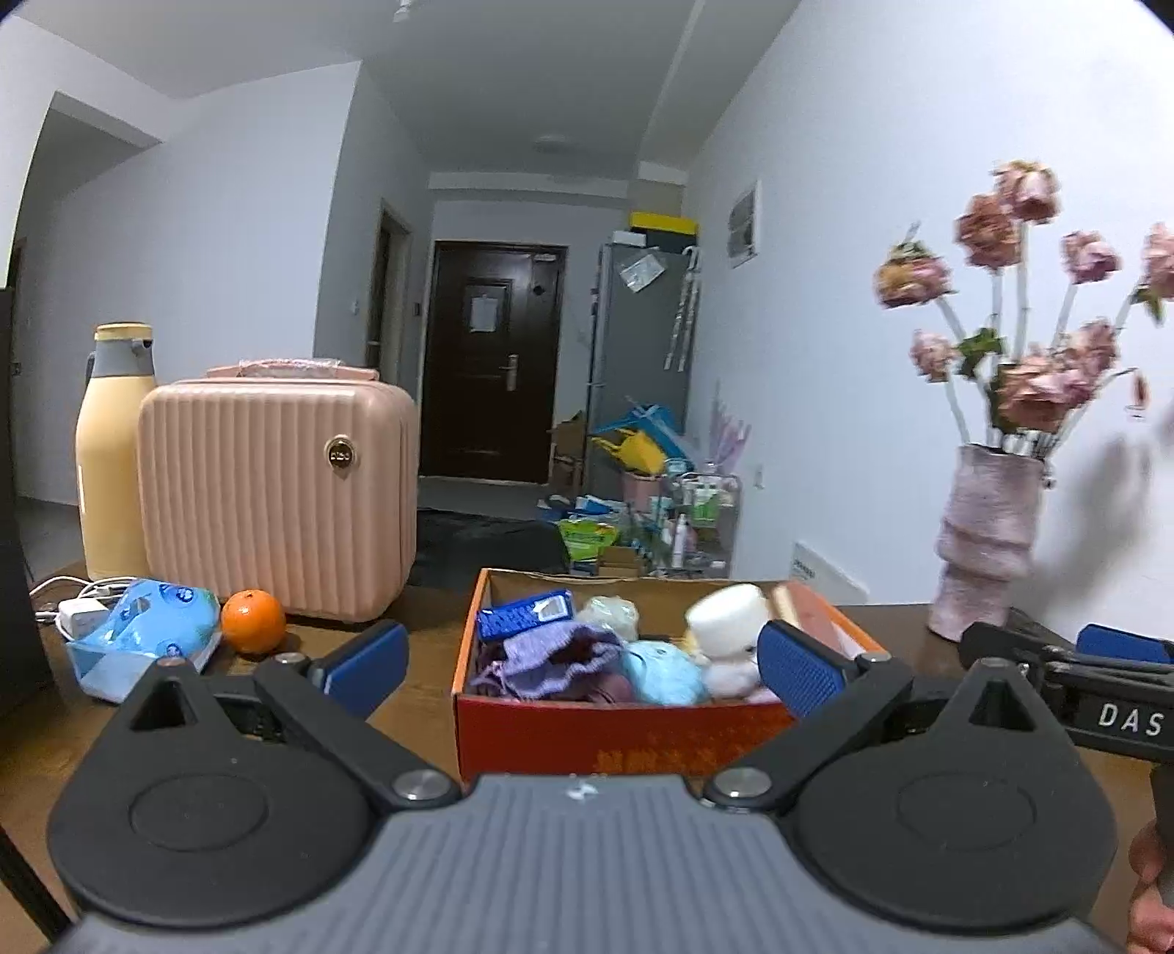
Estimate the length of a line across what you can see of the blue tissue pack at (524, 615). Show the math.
Physical size ≈ 7.2 cm
Opposite edges: (477, 628), (573, 602)
Size in pixels = sqrt((573 - 477)^2 + (628 - 602)^2) = 99 px
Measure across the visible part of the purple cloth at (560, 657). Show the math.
Physical size ≈ 10.0 cm
Opposite edges: (482, 685), (618, 637)
Size in pixels = sqrt((618 - 482)^2 + (685 - 637)^2) = 144 px
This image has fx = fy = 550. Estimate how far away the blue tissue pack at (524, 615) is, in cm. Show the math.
Distance = focal length * physical size / size in pixels = 550 * 7.2 / 99 = 40.0 cm
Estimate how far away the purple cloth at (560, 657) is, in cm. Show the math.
Distance = focal length * physical size / size in pixels = 550 * 10.0 / 144 = 38.2 cm
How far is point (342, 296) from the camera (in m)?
2.732
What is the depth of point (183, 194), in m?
2.150
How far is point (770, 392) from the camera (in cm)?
188.8
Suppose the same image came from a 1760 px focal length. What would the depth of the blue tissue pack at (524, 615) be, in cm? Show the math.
Distance = focal length * physical size / size in pixels = 1760 * 7.2 / 99 = 128.0 cm
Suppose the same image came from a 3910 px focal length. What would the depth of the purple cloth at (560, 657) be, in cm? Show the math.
Distance = focal length * physical size / size in pixels = 3910 * 10.0 / 144 = 271.5 cm
